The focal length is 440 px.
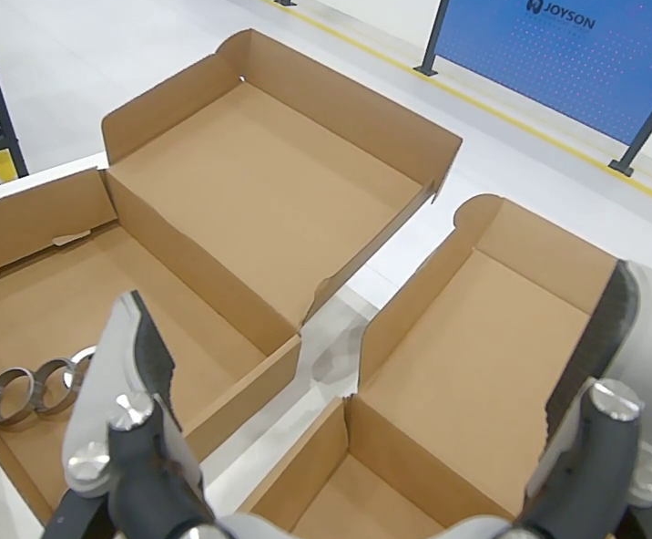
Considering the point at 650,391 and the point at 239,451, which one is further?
the point at 239,451

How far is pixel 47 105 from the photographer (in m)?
2.047

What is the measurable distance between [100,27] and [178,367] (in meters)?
3.146

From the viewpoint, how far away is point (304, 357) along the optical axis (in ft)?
1.506

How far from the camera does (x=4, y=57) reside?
7.581 feet

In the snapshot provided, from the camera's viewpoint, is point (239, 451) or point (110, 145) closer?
point (239, 451)

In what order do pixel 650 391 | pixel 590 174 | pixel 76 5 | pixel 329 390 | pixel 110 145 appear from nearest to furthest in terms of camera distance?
pixel 650 391
pixel 329 390
pixel 110 145
pixel 590 174
pixel 76 5

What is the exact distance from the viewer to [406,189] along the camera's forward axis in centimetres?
47.2

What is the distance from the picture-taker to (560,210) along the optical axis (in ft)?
6.700

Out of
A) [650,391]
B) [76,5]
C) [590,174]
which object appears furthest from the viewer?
[76,5]

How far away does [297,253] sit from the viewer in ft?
1.428

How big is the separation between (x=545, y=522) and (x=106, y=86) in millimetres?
2679

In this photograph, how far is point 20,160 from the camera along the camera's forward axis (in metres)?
1.077

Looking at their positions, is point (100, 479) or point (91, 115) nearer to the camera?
point (100, 479)

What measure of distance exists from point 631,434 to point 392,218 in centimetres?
39.3

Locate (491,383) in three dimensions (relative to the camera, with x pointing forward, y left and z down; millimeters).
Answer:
(364, -145, 95)

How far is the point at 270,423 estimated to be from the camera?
399mm

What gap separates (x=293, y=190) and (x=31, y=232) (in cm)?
28.5

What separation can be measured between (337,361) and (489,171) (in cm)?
207.6

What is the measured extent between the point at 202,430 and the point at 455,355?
0.712ft

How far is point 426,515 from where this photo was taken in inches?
14.23

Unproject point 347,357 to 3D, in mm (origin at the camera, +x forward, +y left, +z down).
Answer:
(467, -29, 90)

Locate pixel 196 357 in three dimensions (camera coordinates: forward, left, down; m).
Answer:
(0.432, 0.122, 0.084)
